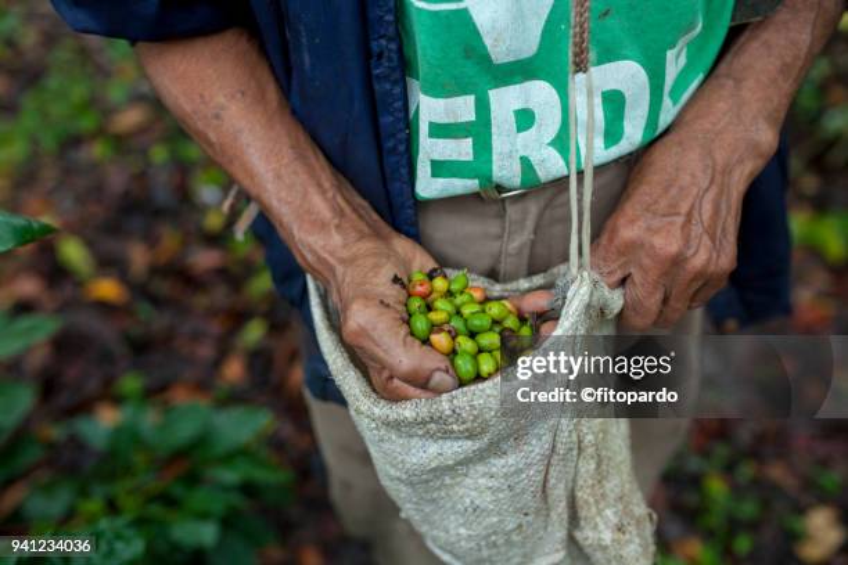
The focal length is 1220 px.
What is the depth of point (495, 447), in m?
0.985
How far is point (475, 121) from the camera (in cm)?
100.3
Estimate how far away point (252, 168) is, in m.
1.073
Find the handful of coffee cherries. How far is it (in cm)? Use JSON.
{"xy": [462, 321], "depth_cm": 99.8}
